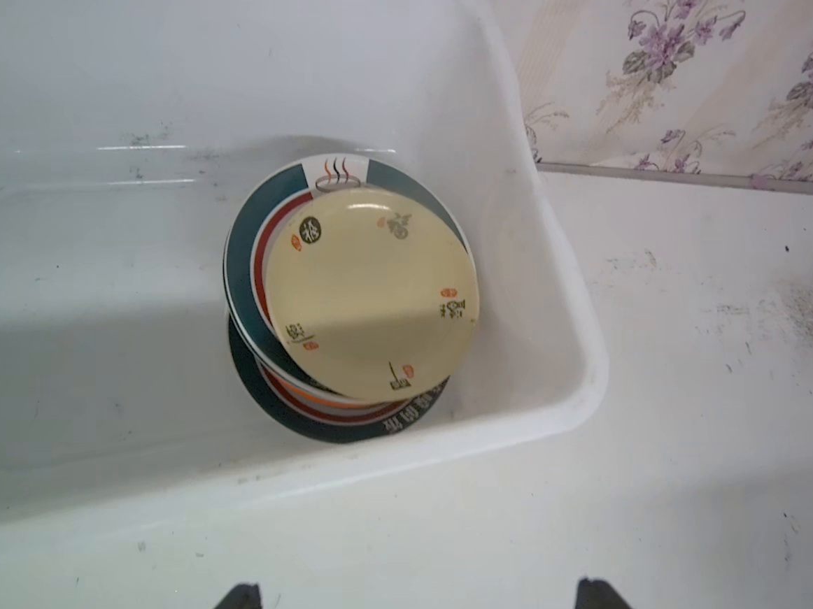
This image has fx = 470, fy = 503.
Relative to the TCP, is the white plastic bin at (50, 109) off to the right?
no
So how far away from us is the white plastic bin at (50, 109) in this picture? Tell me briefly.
Estimated at 33.9 centimeters.
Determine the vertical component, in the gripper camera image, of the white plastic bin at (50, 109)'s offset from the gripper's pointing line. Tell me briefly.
Looks like 7.5 centimeters up.
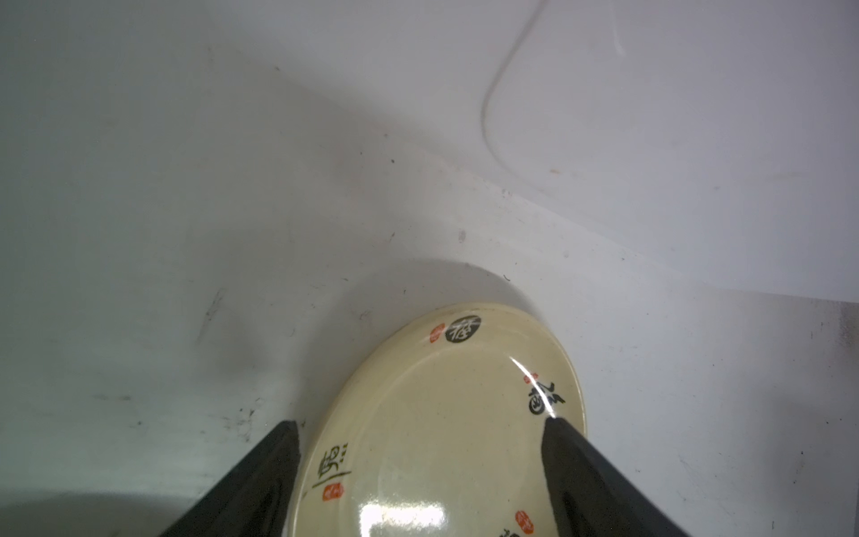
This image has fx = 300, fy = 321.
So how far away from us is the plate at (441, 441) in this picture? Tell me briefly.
Estimated at 14.2 centimeters.
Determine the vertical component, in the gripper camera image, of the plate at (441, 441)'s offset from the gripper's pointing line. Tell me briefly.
Looks like 4.5 centimeters down.
